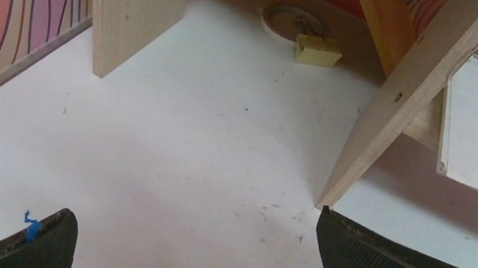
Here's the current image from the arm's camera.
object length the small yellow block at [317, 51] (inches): 2
